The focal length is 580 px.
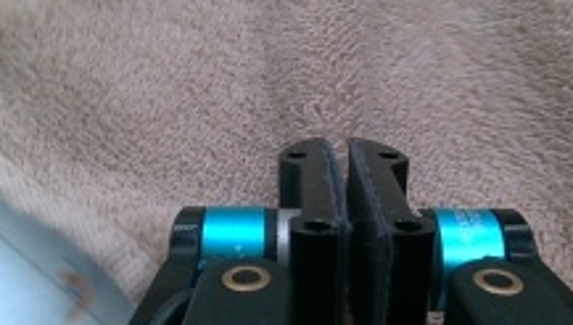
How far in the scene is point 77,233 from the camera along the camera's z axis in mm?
112

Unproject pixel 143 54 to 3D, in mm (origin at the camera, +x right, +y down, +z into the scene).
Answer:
(-33, -25, 132)

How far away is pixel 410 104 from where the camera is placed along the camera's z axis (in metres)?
0.132

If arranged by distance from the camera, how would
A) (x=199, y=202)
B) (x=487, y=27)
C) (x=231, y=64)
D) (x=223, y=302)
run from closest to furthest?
(x=223, y=302), (x=199, y=202), (x=231, y=64), (x=487, y=27)

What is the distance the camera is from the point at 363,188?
9.0cm

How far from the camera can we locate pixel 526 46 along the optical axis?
0.147 m

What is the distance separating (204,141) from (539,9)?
10.1 centimetres

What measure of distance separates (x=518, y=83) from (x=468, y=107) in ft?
0.055

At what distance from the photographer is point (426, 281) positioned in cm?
7.8

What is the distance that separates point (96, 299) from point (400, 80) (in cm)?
8.3

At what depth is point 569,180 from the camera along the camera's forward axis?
119 millimetres

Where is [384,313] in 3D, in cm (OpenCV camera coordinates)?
(1.3, 2.1, 7.9)

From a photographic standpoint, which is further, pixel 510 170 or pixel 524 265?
pixel 510 170

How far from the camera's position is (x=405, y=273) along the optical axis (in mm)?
77

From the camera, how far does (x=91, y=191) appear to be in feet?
0.340

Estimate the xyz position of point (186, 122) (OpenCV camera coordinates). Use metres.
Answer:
(-0.021, -0.008, 0.119)

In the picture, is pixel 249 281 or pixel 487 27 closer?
pixel 249 281

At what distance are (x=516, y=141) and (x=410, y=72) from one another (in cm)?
3.0

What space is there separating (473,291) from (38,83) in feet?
0.316

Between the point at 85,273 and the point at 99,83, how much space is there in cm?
4.1

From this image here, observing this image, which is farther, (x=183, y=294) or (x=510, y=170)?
(x=510, y=170)

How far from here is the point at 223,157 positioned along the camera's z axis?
11.5cm

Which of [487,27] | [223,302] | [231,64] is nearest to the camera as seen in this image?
[223,302]
